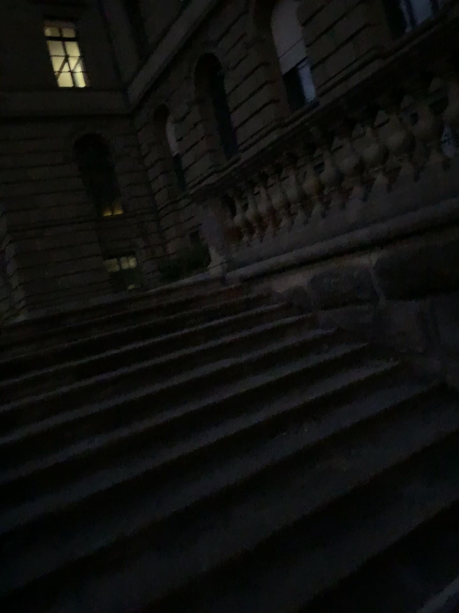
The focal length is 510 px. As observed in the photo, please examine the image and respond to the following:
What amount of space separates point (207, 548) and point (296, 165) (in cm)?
368

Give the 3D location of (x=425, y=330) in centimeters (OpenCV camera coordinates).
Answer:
(146, 23, 375)

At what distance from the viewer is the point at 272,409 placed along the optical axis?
3387 mm

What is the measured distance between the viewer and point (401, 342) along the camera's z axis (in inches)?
154

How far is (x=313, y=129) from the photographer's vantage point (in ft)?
14.7

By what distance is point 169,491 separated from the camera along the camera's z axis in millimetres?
2754

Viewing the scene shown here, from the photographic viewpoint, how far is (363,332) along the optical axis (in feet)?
13.8

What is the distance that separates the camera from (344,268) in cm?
432

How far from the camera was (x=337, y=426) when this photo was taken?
3.29 m

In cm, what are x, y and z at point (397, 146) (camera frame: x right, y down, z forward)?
(129, -117, 387)

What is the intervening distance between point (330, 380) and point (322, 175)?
6.41ft

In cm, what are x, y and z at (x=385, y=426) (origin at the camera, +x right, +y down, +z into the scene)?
(102, 82, 331)

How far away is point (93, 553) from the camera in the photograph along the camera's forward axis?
234 cm

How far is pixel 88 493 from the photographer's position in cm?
271

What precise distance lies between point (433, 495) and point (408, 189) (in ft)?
7.26
